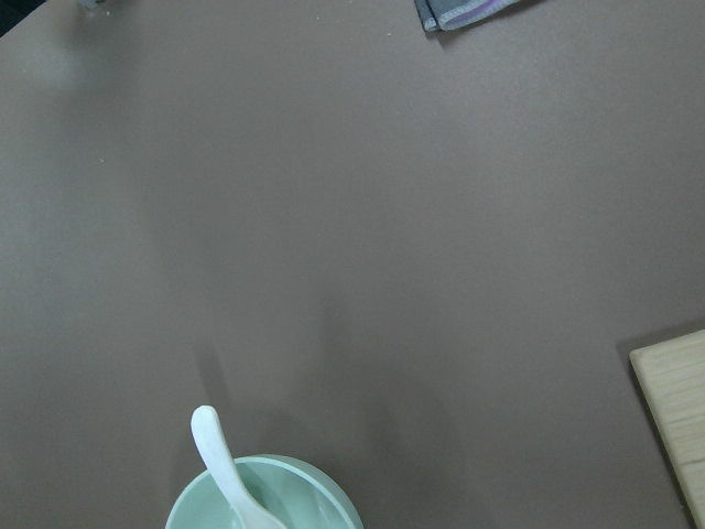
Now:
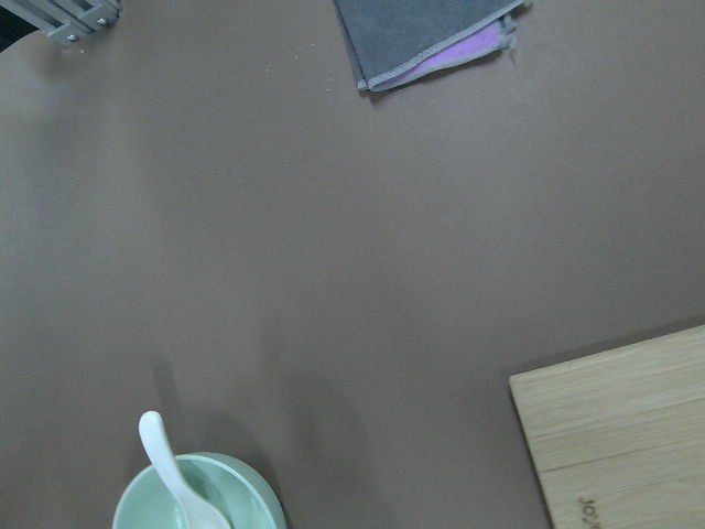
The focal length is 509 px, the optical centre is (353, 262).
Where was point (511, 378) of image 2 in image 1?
[634, 352]
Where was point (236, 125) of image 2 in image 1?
[284, 80]
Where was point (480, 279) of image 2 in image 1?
[586, 238]
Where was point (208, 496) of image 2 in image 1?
[268, 506]
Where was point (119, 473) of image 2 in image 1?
[162, 483]
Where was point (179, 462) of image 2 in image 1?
[237, 465]
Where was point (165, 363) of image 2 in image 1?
[212, 354]
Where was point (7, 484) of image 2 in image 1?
[35, 500]
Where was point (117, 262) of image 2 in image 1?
[153, 243]
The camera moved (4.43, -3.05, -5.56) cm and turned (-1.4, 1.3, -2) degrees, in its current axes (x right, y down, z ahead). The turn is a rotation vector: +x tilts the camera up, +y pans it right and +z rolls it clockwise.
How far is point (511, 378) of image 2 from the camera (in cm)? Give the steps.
Match in image 1: (634, 352)
Lens distortion: small
With the camera's turn undone = (634, 352) rotated by (1.4, -1.3, 2) degrees = (615, 348)
Parallax in x = 615 - 511 = 104 px
Pixels from centre = 615 - 353 = 262 px
Depth = (focal length * move right - pixels from centre * move ahead) / parallax = (509 * 4.43 - 262 * (-5.56)) / 104 = (2254.87 - (-1456.72)) / 104 = 3711.59 / 104 = 35.7 cm
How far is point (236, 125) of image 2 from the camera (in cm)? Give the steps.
Match in image 1: (284, 80)
Lens distortion: small
With the camera's turn undone = (284, 80) rotated by (1.4, -1.3, 2) degrees = (278, 63)
Parallax in y = 63 - 125 = -62 px
Pixels from centre = 63 - 262 = -199 px
Depth = (focal length * move down - pixels from centre * move ahead) / parallax = (509 * (-3.05) - (-199) * (-5.56)) / (-62) = (-1552.45 - 1106.44) / (-62) = -2658.89 / (-62) = 42.9 cm
